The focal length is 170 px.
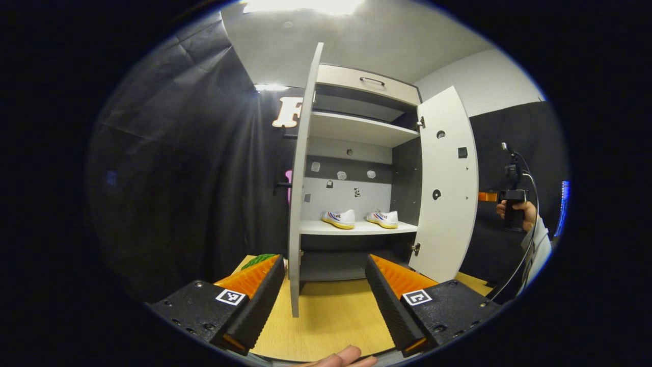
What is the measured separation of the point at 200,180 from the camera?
1.782 ft

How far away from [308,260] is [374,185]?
0.501 metres

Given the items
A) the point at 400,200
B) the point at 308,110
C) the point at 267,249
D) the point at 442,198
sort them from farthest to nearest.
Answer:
1. the point at 267,249
2. the point at 400,200
3. the point at 442,198
4. the point at 308,110

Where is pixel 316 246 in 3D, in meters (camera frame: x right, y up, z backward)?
(-0.044, -0.337, -0.727)

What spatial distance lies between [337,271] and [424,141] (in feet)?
2.160

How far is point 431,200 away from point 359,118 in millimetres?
432

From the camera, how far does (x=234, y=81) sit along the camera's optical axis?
57.6cm

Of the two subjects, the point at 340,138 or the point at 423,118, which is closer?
the point at 423,118

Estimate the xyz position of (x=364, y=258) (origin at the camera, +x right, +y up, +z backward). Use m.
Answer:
(0.167, -0.362, -0.624)

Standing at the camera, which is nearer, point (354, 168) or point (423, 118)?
point (423, 118)

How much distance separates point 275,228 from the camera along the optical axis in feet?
3.300

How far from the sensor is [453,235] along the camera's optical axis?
0.359m

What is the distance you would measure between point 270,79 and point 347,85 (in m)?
0.894

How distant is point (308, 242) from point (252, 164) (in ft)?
2.191

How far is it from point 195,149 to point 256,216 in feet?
2.154

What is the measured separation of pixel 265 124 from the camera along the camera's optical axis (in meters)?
1.019

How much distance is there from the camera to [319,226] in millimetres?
551

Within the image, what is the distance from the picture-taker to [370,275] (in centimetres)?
11.9

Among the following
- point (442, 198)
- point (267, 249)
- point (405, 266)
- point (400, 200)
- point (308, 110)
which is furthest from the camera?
point (267, 249)

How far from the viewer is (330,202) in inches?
30.04

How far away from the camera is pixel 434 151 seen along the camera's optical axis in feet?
1.613

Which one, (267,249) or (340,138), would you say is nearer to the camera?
(340,138)

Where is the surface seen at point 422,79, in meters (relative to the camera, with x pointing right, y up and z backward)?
(1.082, 1.348, -1.203)
